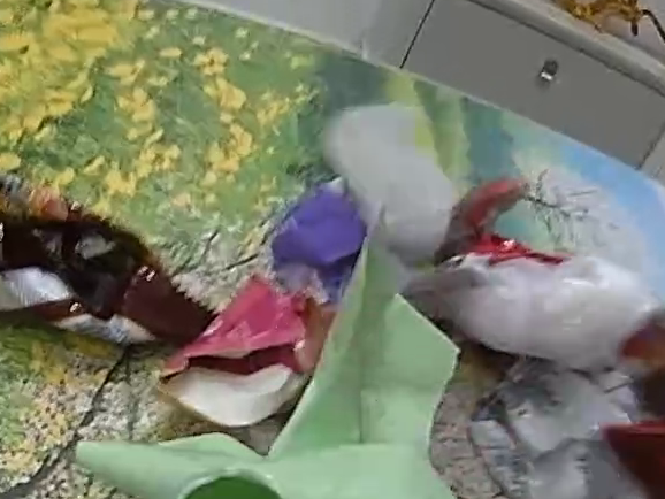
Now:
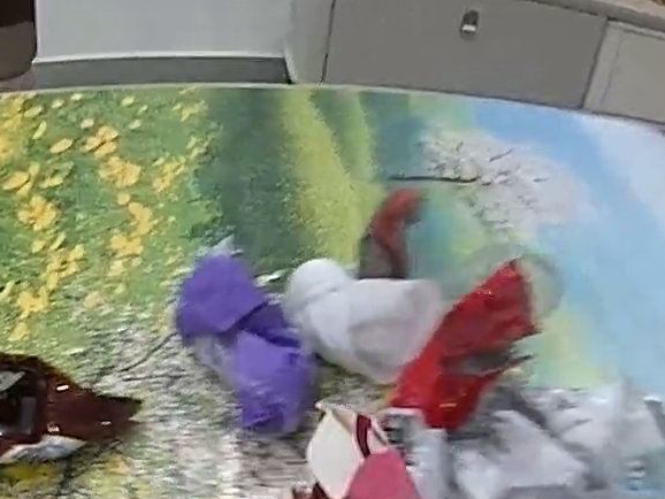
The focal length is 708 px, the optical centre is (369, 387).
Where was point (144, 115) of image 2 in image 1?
[255, 50]
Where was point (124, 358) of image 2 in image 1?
[206, 262]
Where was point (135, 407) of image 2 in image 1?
[208, 316]
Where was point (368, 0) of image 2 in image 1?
[459, 21]
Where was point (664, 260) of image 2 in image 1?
out of view
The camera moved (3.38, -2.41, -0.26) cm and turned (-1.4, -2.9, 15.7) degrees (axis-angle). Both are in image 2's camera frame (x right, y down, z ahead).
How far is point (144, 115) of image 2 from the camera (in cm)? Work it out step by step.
Same point in image 1: (255, 50)
Lens distortion: too large to triangulate
Estimated depth: about 40.1 cm
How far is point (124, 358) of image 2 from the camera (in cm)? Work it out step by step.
Same point in image 1: (206, 262)
Lens distortion: too large to triangulate
Estimated depth: about 25.3 cm
